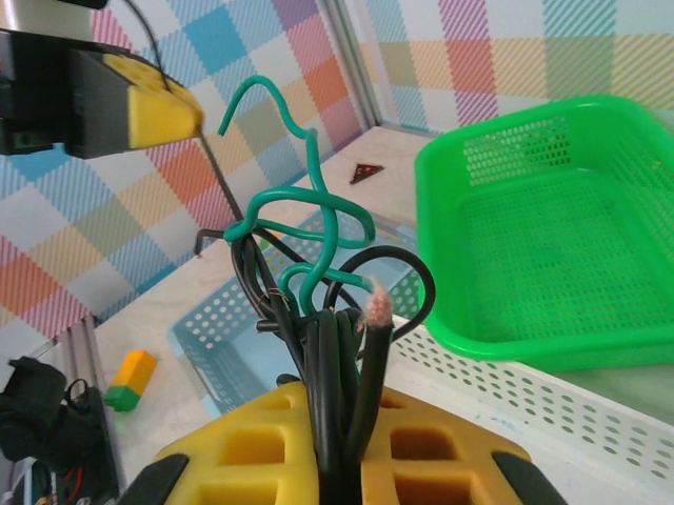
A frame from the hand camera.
Starting at the middle of the photo, does the path to the perforated basket at (546,202) head away from or towards the right border?
Towards.
Which side of the photo is the small orange block at (134,374) not on, left or right?
Right.
